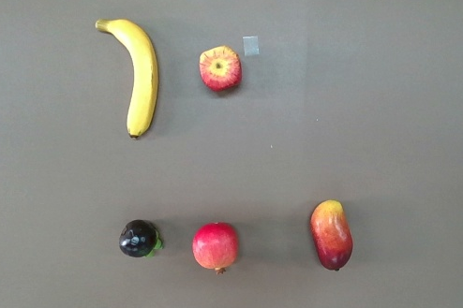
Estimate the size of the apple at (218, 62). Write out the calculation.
Real size: about 6.3 cm
Edges: (213, 47), (227, 88)
Apparent size = sqrt((227 - 213)^2 + (88 - 47)^2) = 43 px
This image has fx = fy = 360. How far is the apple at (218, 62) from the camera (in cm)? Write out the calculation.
Depth = focal length * real size / apparent size = 360 * 6.3 / 43 = 52.7 cm
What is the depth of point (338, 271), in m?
0.667
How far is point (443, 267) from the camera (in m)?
0.671
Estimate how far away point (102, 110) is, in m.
0.607
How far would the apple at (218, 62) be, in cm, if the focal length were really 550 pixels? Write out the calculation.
Depth = focal length * real size / apparent size = 550 * 6.3 / 43 = 80.6 cm
